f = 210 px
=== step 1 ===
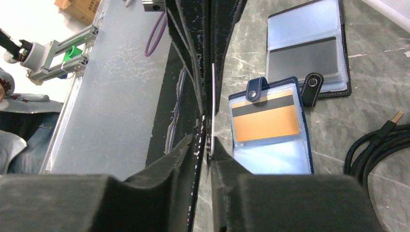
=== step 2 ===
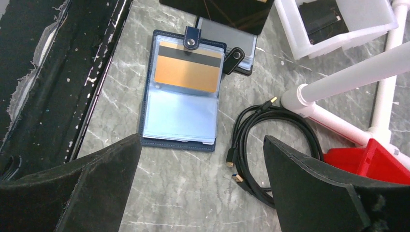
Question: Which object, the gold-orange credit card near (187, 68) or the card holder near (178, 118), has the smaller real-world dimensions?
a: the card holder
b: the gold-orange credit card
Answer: b

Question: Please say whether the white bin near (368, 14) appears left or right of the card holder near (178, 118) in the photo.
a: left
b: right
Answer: b

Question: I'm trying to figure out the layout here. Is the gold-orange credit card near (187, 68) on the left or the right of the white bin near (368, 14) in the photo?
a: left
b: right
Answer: a

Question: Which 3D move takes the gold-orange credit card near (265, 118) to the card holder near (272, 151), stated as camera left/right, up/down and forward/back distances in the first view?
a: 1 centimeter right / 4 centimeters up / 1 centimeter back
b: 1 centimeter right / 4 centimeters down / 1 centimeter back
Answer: b

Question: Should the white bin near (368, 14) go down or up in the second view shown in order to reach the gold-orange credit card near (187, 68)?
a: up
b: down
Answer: b

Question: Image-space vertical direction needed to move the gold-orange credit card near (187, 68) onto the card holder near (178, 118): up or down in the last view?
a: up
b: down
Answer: b

